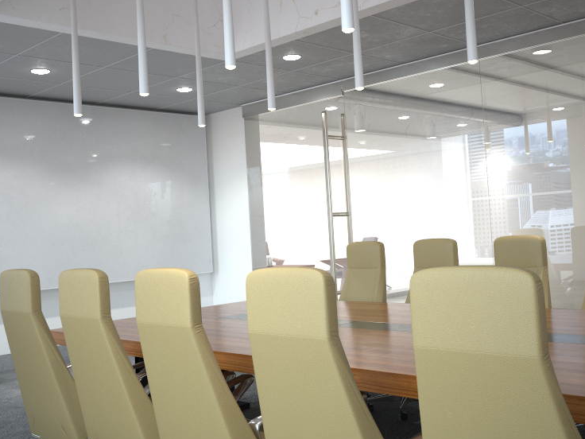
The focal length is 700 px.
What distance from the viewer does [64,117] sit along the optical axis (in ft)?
31.0

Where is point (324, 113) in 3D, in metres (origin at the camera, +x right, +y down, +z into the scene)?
(0.42, -1.40, 9.27)

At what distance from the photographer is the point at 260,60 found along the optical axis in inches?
315

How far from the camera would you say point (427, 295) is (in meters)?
2.25

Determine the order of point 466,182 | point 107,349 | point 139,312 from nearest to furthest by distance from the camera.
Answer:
1. point 139,312
2. point 107,349
3. point 466,182

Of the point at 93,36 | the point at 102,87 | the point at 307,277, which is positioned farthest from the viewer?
the point at 102,87

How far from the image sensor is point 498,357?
2.09 m

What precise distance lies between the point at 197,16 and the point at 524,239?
377 cm

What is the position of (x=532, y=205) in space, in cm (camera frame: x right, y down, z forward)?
(255, -15, 750)

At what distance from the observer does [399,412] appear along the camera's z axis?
5876mm

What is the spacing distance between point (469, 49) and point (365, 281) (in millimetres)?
2719

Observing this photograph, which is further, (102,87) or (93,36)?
(102,87)

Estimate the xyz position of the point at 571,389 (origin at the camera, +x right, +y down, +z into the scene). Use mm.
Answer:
(1040, 633, 2652)

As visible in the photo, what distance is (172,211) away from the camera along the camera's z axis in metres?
10.6

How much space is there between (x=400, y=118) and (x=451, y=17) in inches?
80.6

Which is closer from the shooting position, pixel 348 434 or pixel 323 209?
pixel 348 434

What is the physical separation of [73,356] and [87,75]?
5010 millimetres

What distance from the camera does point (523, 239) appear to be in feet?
18.7

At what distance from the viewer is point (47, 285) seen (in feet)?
30.1

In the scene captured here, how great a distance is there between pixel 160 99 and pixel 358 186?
308 centimetres

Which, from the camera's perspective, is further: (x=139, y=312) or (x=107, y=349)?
(x=107, y=349)

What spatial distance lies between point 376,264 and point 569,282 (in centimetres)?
211

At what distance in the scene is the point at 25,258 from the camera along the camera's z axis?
8.98 metres
